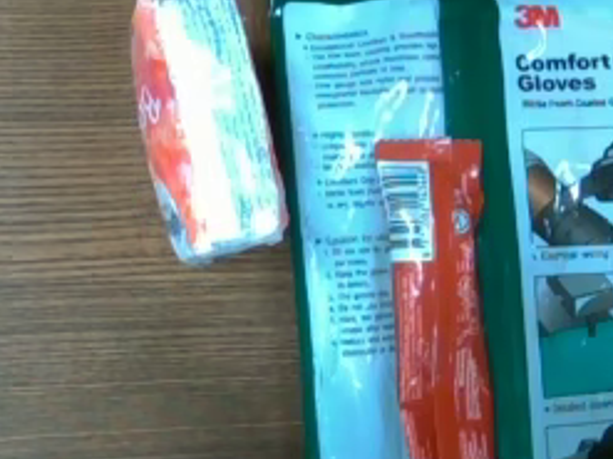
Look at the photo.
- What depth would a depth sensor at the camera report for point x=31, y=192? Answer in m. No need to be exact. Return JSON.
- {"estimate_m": 0.25}
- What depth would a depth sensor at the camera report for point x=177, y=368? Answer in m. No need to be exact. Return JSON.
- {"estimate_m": 0.26}
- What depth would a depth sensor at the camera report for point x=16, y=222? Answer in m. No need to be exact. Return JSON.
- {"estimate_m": 0.25}
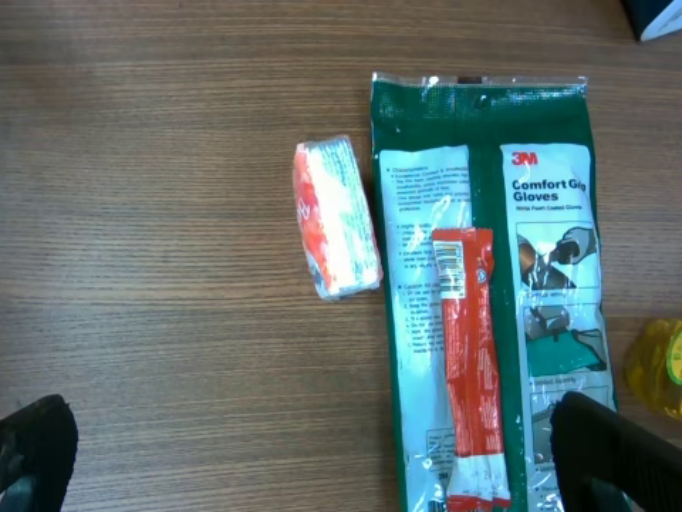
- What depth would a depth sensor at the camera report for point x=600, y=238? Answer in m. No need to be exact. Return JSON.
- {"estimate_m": 0.29}
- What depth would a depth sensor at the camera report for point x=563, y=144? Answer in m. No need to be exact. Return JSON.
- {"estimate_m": 0.28}
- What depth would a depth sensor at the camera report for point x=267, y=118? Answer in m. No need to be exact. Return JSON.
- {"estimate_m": 0.26}
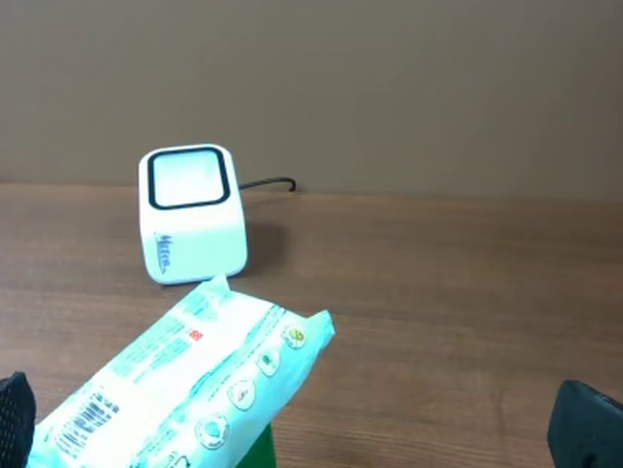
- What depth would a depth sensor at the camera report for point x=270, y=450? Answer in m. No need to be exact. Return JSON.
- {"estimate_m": 0.23}
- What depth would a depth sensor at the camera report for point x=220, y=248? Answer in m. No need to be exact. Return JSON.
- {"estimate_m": 0.46}
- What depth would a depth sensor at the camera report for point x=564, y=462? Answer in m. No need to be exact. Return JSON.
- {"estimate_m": 0.09}
